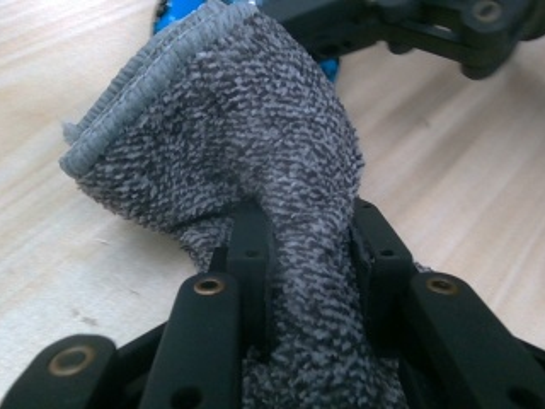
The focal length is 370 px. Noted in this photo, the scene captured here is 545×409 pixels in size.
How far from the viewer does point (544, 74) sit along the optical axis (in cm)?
18.9

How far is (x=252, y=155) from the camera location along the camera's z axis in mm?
81

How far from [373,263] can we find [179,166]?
0.153 feet

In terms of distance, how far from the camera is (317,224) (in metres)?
0.079

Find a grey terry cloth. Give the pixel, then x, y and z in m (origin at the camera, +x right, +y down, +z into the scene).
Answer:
[249,128], at (-0.005, -0.016, 0.080)

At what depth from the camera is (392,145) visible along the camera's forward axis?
15.4 cm

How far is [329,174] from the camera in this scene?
8.4 cm

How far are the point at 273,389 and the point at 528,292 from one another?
4.81 inches

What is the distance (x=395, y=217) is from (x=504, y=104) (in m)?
0.089

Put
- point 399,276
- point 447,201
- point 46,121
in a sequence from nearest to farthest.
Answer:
1. point 399,276
2. point 46,121
3. point 447,201

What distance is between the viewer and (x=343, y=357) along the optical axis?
0.226 ft

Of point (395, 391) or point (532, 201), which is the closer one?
point (395, 391)

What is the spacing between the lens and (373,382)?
0.071 meters

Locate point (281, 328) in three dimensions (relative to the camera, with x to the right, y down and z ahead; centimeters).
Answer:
(0.2, 2.4, 7.2)

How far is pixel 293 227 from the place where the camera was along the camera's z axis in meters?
0.078

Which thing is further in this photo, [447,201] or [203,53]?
[447,201]

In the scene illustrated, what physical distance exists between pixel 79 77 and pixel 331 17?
96 millimetres

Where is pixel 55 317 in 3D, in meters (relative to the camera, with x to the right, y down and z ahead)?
(-0.064, 0.033, 0.108)
